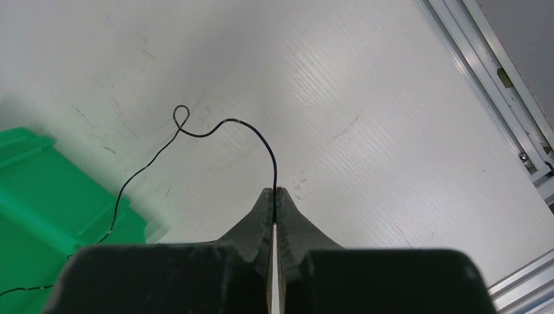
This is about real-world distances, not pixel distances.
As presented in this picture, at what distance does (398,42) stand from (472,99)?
0.094 metres

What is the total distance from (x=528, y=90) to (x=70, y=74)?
1.431 ft

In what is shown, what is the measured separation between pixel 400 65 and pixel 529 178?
0.644 ft

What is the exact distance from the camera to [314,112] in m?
0.266

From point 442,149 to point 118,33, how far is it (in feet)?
1.059

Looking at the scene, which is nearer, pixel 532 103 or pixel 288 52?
pixel 288 52

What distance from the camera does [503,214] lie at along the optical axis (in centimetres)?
30.8

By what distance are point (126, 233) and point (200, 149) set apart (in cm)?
10.3

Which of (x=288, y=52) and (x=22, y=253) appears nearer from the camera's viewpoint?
(x=288, y=52)

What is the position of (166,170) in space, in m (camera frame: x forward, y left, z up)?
(0.281, 0.110, -0.013)

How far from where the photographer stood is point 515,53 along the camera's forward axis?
26.2 centimetres

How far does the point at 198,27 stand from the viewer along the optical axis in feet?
0.790

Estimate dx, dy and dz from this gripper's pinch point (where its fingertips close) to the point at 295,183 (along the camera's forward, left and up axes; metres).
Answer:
(0.139, -0.022, -0.009)

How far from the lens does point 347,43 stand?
248 mm

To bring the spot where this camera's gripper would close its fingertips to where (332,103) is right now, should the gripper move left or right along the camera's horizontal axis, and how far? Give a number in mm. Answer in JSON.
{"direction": "right", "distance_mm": 54}

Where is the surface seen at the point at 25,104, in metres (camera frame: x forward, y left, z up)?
(0.257, 0.231, 0.048)

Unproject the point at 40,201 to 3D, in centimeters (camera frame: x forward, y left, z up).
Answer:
(21.6, 18.3, -3.5)

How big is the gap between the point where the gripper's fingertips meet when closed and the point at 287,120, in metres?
0.130

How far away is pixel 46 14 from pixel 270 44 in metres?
0.189

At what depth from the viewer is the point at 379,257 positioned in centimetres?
3.1

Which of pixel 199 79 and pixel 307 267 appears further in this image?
pixel 199 79

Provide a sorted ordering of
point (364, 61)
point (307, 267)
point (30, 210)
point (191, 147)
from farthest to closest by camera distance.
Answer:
point (191, 147)
point (364, 61)
point (30, 210)
point (307, 267)

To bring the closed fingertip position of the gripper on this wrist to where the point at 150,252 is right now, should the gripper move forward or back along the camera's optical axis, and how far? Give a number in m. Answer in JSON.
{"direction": "back", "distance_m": 0.117}

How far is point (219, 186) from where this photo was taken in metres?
0.288

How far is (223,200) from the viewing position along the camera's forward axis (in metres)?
0.294

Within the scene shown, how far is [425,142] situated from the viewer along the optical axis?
27.8cm

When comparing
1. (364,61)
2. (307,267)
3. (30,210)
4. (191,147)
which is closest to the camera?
(307,267)
